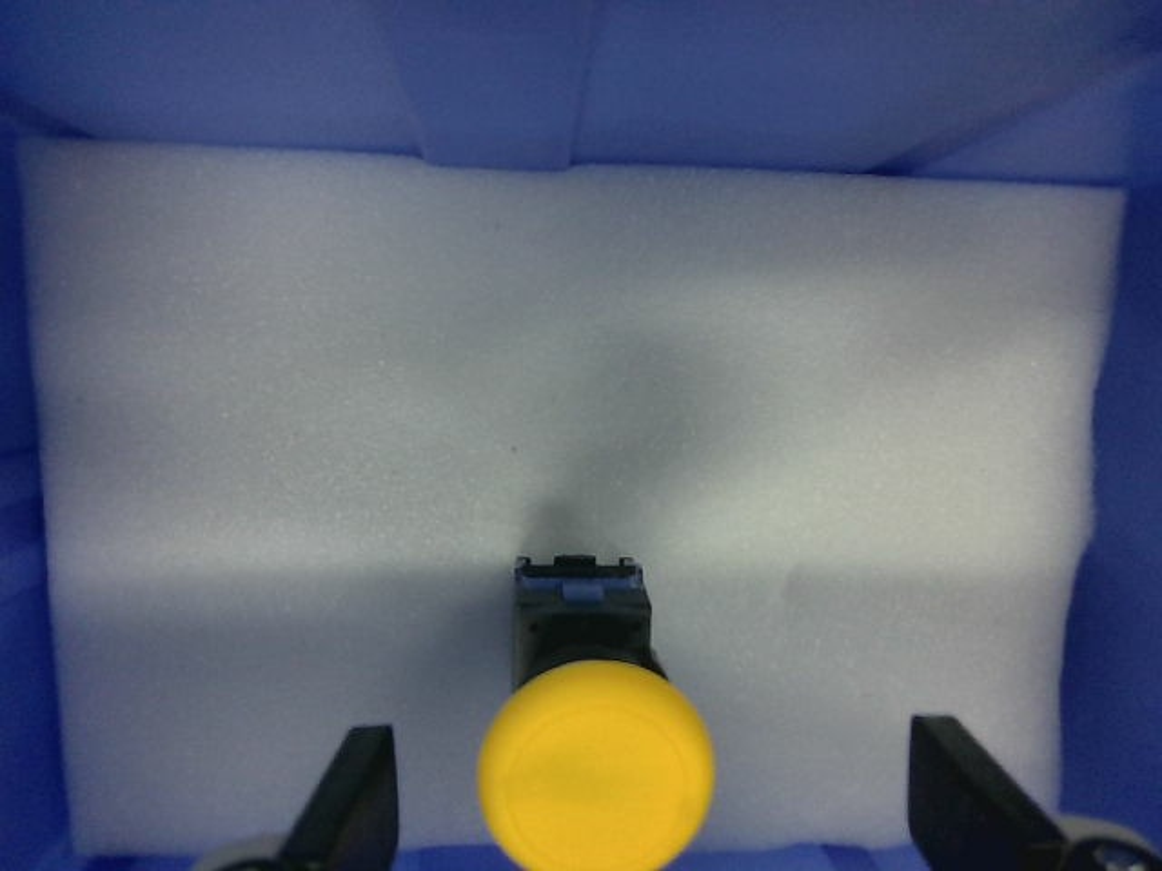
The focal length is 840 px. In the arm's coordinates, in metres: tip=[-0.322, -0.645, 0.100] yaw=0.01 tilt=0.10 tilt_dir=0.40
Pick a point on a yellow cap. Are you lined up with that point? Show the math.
Yellow cap: pixel (594, 775)
Going straight down, the gripper lands at: (646, 739)
Offset right in the picture ≈ -0.010 m
Offset up in the picture ≈ -0.003 m
Picture right, in the arm's axes = (cos(yaw), sin(yaw)) = (cos(0.01), sin(0.01)) = (1.000, 0.010)
Picture up, in the arm's axes = (-sin(yaw), cos(yaw)) = (-0.010, 1.000)
Move = offset right · picture right + offset up · picture up = -0.010 · (1.000, 0.010) + (-0.003) · (-0.010, 1.000) = (-0.010, -0.003) m
Goal = tip + move = (-0.322, -0.645) + (-0.010, -0.003) = (-0.332, -0.648) m
Distance to move = √((-0.010)² + (-0.003)²) = 0.010 m
Lined up (within 0.02 m)? 0.010 < 0.02, so yes
